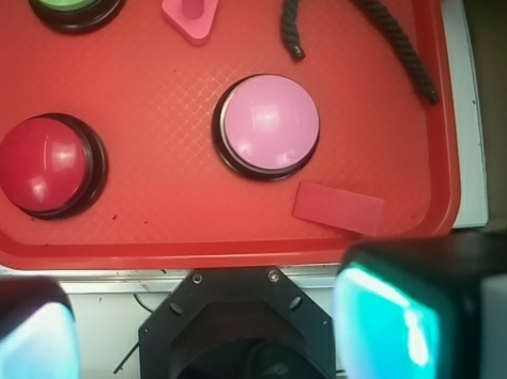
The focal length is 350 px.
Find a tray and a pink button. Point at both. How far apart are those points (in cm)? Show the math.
Tray: pixel (150, 232), depth ≈ 29.2 cm
Pink button: pixel (269, 122), depth ≈ 26.8 cm
Gap across the image ≈ 12.8 cm
Depth gap = 29.2 - 26.8 = 2.4 cm
Distance = sqrt(gap across the image^2 + depth gap^2) = sqrt(12.8^2 + 2.4^2) = 13.0 cm
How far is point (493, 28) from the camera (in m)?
0.288
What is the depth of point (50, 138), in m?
0.263
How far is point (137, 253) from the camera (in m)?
0.283
